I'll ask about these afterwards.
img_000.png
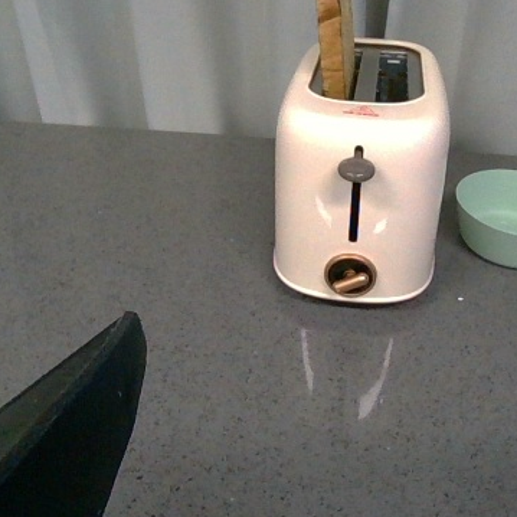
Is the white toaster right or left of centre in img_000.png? right
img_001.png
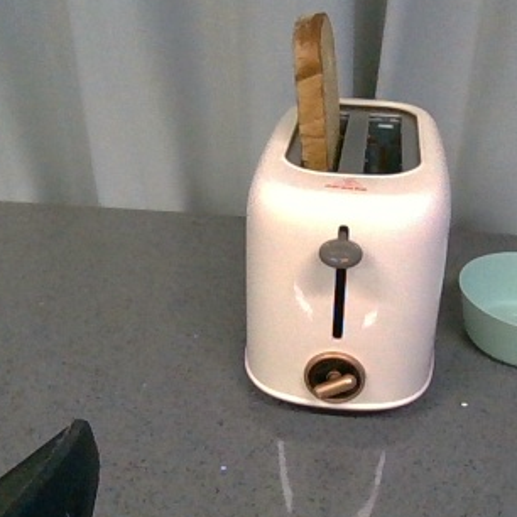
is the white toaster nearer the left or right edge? right
